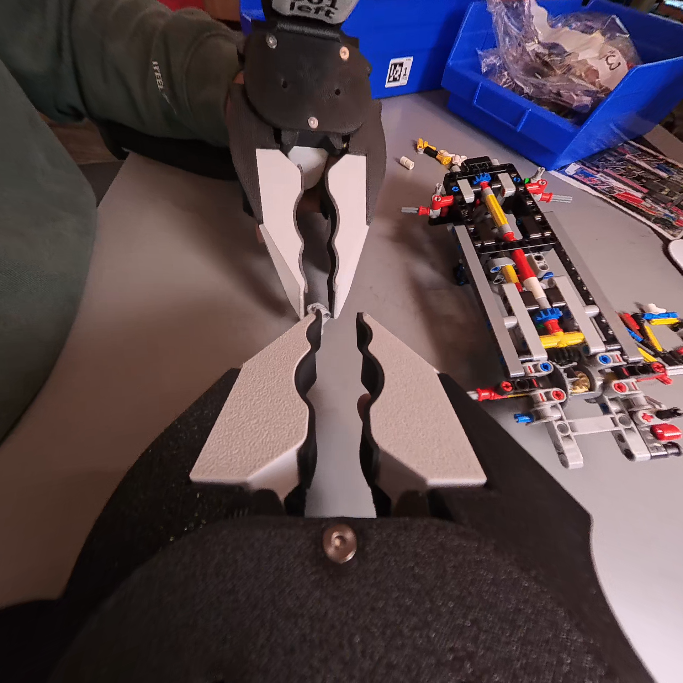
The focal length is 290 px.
how far away is the long lego chassis seen at <536, 295> from the camera in this shot
From the viewpoint of this photo, the long lego chassis seen at <536, 295> is 18.1 cm away.
Compared with the printed booklet seen at <628, 185>, is the green sleeve seen at <110, 66> closer to the camera?
yes
So how far away from us is the surface at <115, 216> in this picture?
The surface at <115, 216> sits 24.9 cm from the camera.
Could you check which is nearer to the camera, the surface at <216, 286> or the surface at <600, 424>?
In the depth comparison of the surface at <216, 286> and the surface at <600, 424>, the closer one is the surface at <600, 424>.
Can you tell how far the surface at <393, 253> is from the camera?
The picture puts the surface at <393, 253> at a depth of 25.7 cm.
Give the depth of the surface at <106, 115> relative to the camera.
The camera is separated from the surface at <106, 115> by 29.0 cm.
